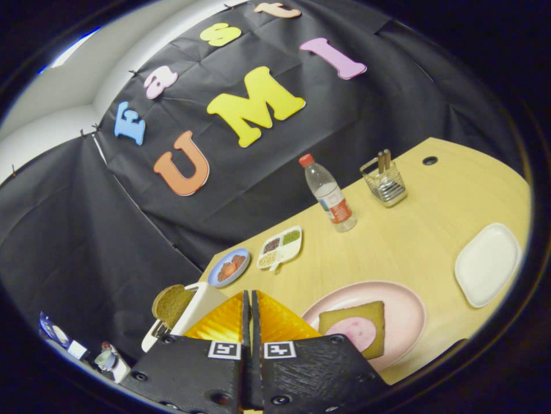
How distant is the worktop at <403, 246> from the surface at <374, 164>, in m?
0.566 m.

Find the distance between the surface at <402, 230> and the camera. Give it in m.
0.330 m.

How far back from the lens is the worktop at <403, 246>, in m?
0.294 m.

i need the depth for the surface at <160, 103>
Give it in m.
0.681 m.

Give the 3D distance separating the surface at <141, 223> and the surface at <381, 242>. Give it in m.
1.144 m.

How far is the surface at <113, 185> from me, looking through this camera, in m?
0.796 m.

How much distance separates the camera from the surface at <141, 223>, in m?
0.873 m.

